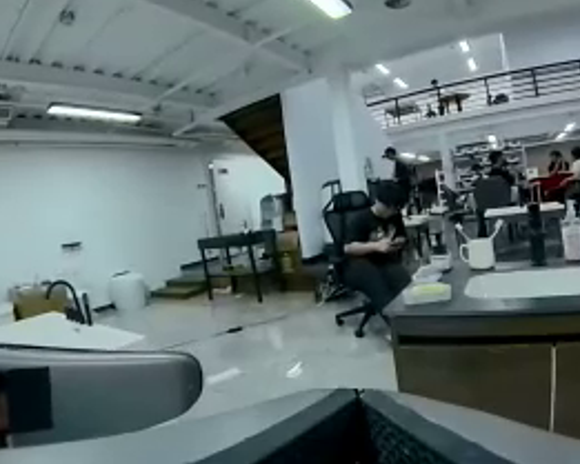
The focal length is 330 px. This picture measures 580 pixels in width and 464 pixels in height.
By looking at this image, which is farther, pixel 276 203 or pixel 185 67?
pixel 276 203

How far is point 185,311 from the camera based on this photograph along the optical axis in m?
4.276

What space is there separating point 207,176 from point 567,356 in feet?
20.776

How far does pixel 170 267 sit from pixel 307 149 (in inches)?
128.85

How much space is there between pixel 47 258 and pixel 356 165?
171.76 inches

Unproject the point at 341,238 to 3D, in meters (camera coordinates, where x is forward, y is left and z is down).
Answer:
(2.796, -0.424, 0.056)

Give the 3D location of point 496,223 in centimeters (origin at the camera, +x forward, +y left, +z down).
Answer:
(267.7, -185.9, -7.7)

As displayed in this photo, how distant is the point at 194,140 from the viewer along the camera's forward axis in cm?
610.4

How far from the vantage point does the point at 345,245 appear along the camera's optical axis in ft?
8.667

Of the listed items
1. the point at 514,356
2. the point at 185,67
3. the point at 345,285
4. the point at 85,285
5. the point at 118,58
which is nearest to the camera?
the point at 514,356

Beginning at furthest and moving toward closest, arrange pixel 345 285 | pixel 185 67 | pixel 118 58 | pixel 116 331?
pixel 185 67 > pixel 118 58 > pixel 345 285 > pixel 116 331

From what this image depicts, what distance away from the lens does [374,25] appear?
313.6cm

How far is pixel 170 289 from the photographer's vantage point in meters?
5.396

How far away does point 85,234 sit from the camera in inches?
191.71

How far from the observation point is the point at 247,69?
13.397 feet

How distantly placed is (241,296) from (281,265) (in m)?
0.699

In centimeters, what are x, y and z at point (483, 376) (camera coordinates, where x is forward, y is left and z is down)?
(67.8, -44.5, 35.1)

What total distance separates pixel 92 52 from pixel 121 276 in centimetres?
313.4

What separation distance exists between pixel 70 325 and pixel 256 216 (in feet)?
13.934

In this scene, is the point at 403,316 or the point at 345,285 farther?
the point at 345,285

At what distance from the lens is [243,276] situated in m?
4.587

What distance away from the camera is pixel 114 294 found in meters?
4.966

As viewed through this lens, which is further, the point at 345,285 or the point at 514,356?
the point at 345,285
